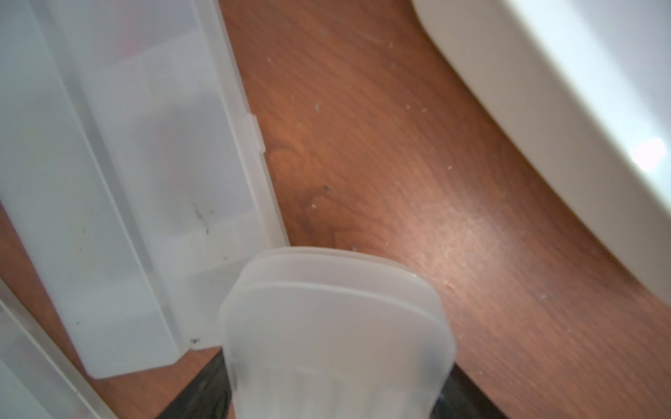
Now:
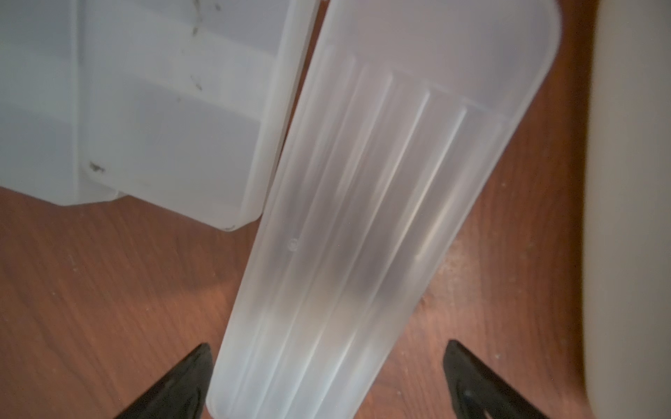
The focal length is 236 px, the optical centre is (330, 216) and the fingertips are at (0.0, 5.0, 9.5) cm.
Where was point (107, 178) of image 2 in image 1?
[202, 343]
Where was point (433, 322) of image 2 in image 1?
[468, 298]
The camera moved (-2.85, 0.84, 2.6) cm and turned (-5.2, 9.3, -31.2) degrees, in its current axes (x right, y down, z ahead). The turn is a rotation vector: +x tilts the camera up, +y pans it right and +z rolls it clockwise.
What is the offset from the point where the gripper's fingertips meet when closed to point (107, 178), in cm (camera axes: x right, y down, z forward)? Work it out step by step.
Same point in image 1: (202, 343)
Lens distortion: small, but non-square pixels can throw off triangulation
Depth ≈ 9.5 cm
Right of the camera = (x − centre x) × depth / focal length = (107 − 330) × 9.5 / 236 = -9.0 cm
Down from the camera = (y − centre y) × depth / focal length = (178 − 216) × 9.5 / 236 = -1.5 cm
Offset = (right, down, depth) − fingertips = (-9.0, -1.5, 9.5) − (0.0, 5.0, 9.5) = (-9.0, -6.5, 0.0) cm
Would closing now pinch that exact spot? no
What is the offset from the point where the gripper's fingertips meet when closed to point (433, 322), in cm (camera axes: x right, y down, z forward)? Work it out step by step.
Same point in image 1: (468, 298)
Lens distortion: small
Corrected for the turn = (468, 298) rotated by (5.2, -9.3, 31.2) degrees = (369, 315)
Shift in x = 369 − 433 = -64 px
Pixels from centre = 369 − 330 = 39 px
Depth = (focal length × move right − pixels from centre × move ahead) / shift = (236 × (-2.85) − 39 × 2.6) / (-64) = (-672.6 − 101.4) / (-64) = -774 / (-64) = 12.1 cm
Right of the camera ≈ 5.3 cm
Down from the camera ≈ 5.1 cm
Offset = (right, down, depth) − fingertips = (5.3, 5.1, 12.1) − (0.0, 5.0, 9.5) = (5.3, 0.1, 2.6) cm
Would closing now pinch that exact spot? no
